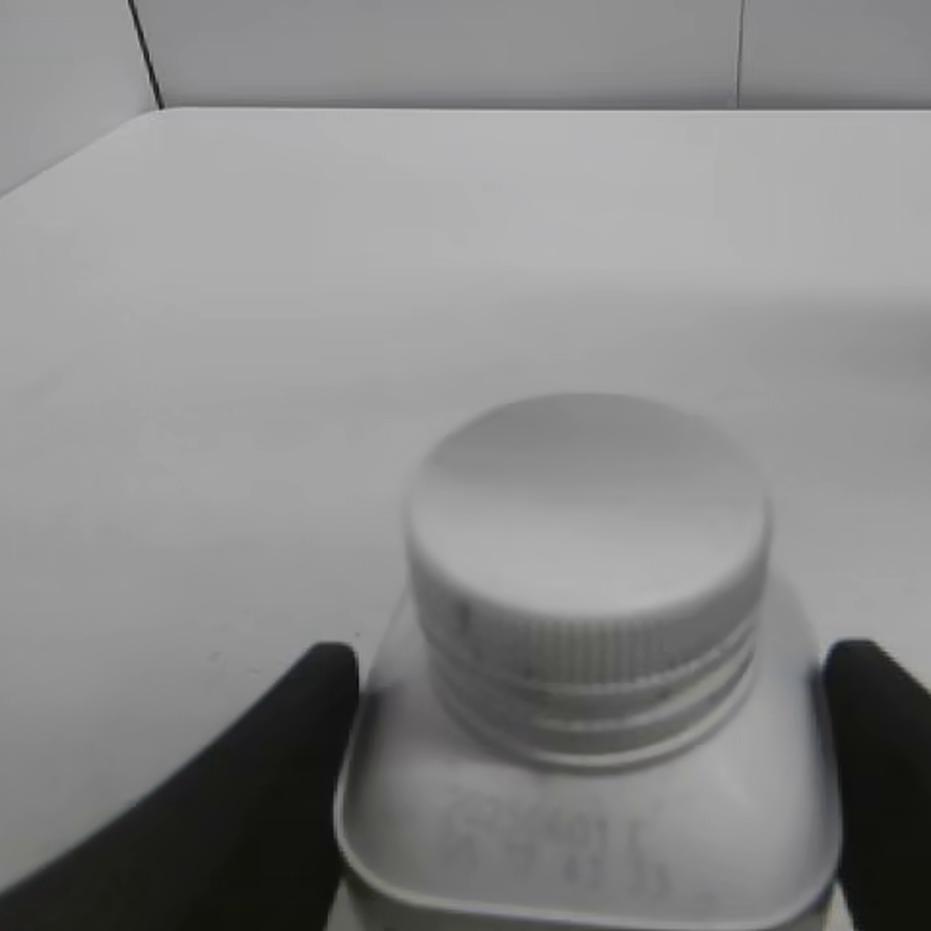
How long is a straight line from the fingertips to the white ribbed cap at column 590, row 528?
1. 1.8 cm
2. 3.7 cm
2.
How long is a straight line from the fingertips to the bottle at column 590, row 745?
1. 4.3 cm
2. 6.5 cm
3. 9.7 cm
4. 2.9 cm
4.
